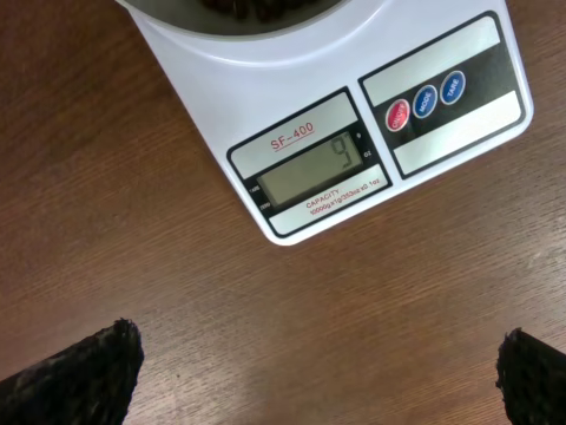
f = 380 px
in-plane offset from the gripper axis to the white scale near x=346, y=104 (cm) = right by 1.0, up by 3.8
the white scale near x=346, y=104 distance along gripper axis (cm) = 11.8
